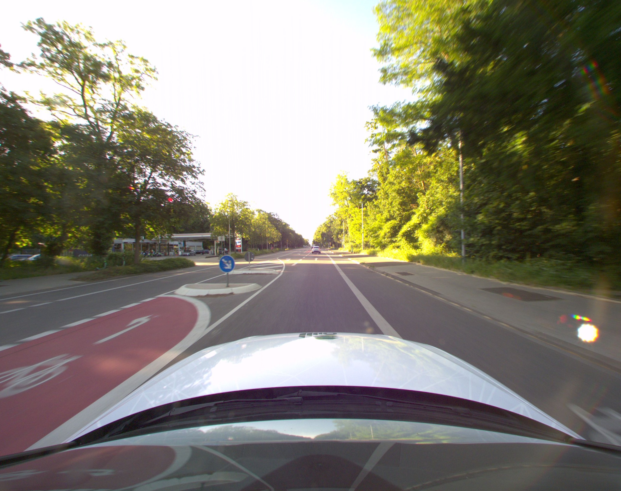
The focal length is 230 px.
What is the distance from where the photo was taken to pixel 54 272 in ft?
51.9

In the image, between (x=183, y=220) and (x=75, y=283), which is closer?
(x=75, y=283)

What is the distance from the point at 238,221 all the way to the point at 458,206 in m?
31.1

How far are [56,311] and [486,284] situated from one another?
12593 millimetres

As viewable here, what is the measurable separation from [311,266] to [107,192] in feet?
42.5

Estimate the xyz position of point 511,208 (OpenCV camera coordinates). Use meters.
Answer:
(7.22, -1.27, 8.52)

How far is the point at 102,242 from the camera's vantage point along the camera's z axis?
2144 cm

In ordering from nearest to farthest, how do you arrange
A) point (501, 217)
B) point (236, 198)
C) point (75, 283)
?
point (501, 217) → point (75, 283) → point (236, 198)

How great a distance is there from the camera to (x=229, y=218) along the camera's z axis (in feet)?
111

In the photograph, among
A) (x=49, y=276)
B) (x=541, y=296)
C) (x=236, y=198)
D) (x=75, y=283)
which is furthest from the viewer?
(x=236, y=198)

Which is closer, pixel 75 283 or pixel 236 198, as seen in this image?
pixel 75 283

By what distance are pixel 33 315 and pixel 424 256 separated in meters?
17.4

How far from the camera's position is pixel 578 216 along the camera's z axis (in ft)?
27.0

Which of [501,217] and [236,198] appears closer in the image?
[501,217]

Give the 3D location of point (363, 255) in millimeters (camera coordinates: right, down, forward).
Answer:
(6545, 1461, 31073)

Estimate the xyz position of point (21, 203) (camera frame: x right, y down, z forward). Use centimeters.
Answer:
(-1695, -232, 1344)

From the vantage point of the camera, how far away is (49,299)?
796 centimetres

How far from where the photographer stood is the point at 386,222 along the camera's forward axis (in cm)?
3082

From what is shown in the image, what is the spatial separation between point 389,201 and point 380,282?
75.1 ft

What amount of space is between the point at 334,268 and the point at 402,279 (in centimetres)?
685

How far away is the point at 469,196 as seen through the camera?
1003cm

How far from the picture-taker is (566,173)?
20.2 feet

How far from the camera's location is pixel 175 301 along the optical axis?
657cm
